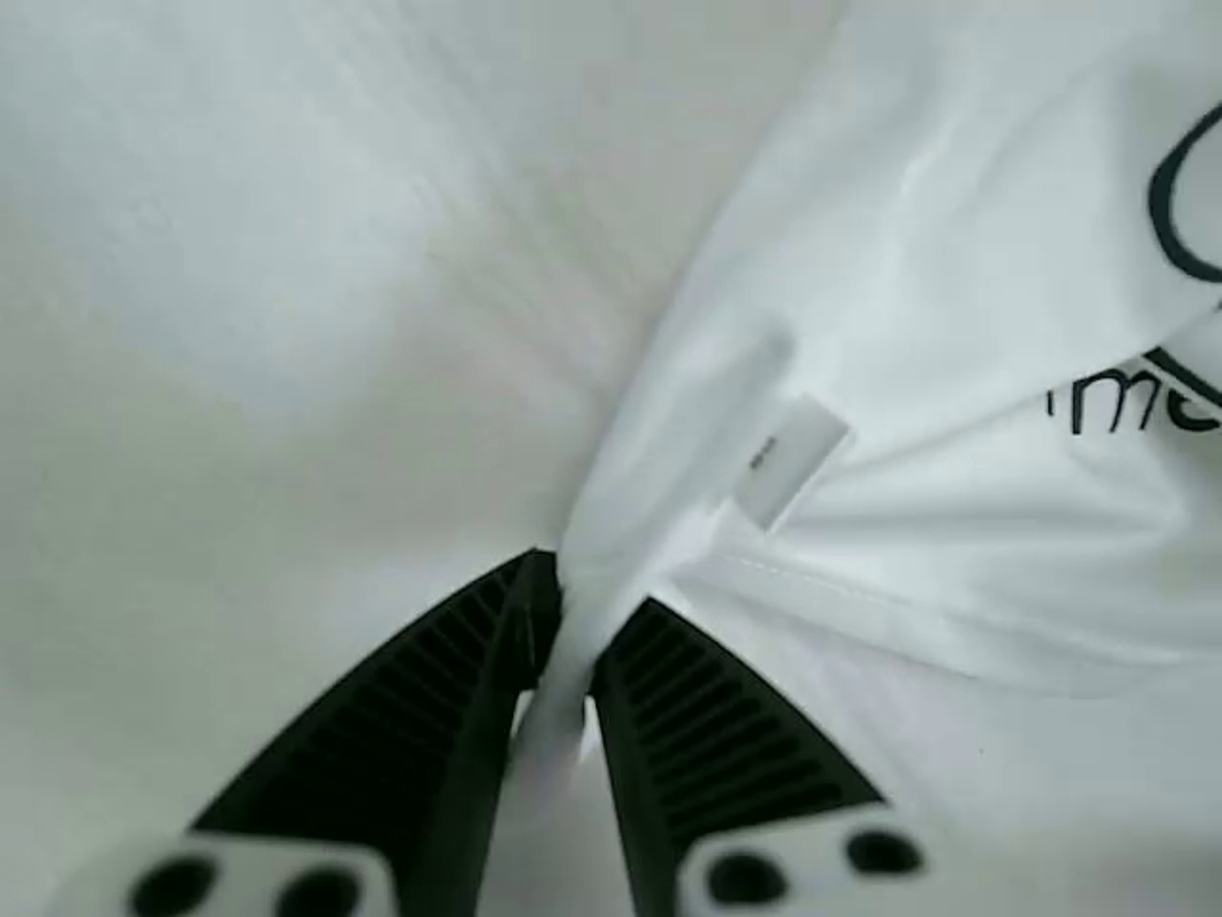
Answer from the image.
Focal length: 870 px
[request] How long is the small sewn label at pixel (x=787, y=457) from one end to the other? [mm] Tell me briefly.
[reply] 23 mm.
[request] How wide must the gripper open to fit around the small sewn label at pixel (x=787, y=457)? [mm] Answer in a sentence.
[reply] I'd estimate 10 mm.
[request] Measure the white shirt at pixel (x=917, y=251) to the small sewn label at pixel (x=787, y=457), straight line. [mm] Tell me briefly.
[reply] Looks like 42 mm.
